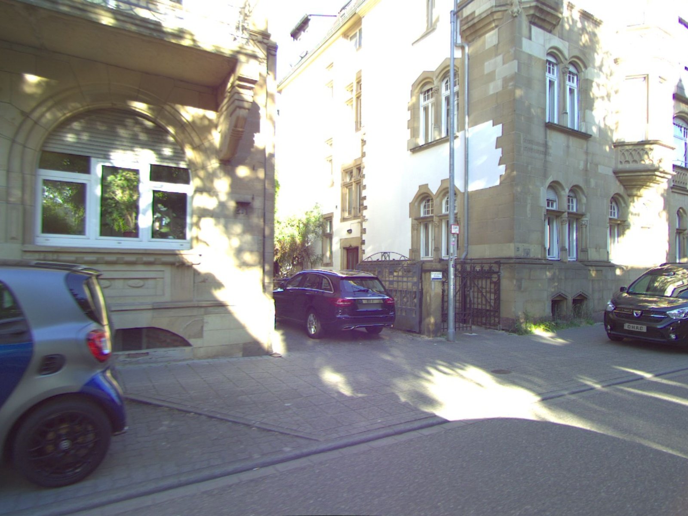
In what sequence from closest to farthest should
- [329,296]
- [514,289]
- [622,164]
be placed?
[329,296]
[514,289]
[622,164]

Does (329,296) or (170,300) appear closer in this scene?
(170,300)

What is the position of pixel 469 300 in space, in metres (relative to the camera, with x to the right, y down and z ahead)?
(3.50, 1.15, 11.93)

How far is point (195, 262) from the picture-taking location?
21.8ft

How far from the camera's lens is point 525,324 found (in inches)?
431

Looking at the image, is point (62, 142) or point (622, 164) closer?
point (62, 142)

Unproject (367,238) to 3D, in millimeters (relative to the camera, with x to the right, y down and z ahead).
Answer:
(914, -702, 16373)

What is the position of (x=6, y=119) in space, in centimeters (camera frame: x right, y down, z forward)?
(-437, -173, 539)

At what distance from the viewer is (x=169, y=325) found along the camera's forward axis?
6.39 metres

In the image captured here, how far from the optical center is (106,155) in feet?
20.5

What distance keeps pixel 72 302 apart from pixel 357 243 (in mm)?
14971

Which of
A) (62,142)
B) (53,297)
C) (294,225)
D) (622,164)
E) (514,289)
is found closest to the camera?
(53,297)

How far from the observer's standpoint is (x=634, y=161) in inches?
528

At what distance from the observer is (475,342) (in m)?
8.87

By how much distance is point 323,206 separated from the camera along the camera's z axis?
67.1 feet

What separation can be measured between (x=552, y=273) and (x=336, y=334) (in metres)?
6.51

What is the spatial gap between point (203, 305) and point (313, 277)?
3903 mm

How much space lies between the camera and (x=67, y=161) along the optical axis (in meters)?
10.6

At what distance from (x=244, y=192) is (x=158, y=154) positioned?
1420 mm

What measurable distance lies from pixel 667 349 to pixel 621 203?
6763mm

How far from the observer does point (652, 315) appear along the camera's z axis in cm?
882

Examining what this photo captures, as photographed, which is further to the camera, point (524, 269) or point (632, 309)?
point (524, 269)

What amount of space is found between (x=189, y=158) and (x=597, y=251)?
12126 mm
